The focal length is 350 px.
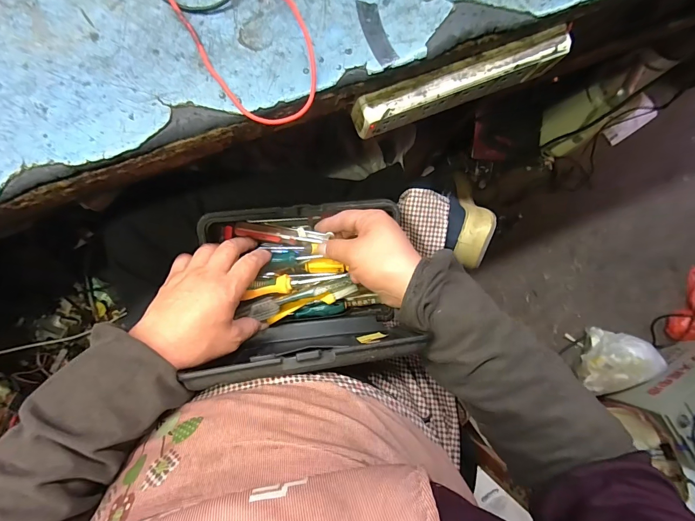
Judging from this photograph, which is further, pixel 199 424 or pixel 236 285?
pixel 236 285

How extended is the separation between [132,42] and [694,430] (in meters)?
1.371

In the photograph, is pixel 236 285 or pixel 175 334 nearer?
pixel 175 334

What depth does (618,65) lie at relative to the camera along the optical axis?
93.7 cm

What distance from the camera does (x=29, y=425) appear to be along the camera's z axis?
0.264m

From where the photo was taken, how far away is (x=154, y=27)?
262mm

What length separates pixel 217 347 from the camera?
0.341 metres

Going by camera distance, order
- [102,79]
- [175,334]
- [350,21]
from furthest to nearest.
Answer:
[175,334], [350,21], [102,79]

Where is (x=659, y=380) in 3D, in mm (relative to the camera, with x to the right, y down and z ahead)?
(927, 357, 1041)

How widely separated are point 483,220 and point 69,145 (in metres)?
0.442

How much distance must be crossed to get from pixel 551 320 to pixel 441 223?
36.19 inches

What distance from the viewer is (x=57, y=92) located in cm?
24.9

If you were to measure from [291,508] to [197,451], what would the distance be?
9.8 cm

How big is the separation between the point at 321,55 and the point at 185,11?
0.348 feet

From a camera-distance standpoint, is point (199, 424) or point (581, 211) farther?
point (581, 211)

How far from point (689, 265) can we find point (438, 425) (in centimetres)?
134.0

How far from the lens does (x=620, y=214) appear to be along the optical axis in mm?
1180

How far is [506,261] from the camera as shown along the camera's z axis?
1145 millimetres

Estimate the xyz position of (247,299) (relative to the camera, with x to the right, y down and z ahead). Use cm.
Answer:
(-12.0, 4.7, 42.0)

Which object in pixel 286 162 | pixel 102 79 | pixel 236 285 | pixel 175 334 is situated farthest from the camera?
pixel 286 162

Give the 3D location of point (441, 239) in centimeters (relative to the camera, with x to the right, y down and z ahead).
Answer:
(12.1, -2.8, 45.3)

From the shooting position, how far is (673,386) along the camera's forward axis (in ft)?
3.256

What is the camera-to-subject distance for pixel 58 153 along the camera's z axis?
0.793 ft
